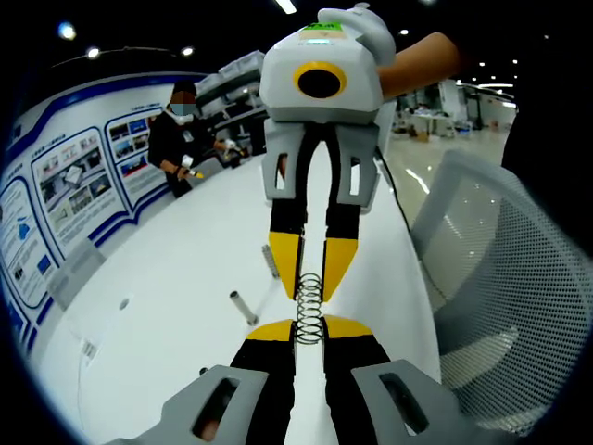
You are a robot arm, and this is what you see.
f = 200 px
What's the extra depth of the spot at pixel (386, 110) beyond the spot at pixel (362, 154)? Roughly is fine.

approximately 75 centimeters

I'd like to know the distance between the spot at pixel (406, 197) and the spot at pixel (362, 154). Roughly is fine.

approximately 208 centimeters

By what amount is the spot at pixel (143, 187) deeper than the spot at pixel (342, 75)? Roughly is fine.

approximately 163 centimeters

